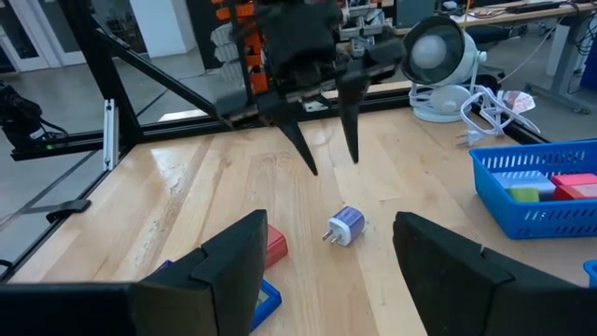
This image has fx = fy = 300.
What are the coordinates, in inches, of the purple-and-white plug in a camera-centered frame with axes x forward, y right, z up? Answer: (13.1, 2.1, -2.4)
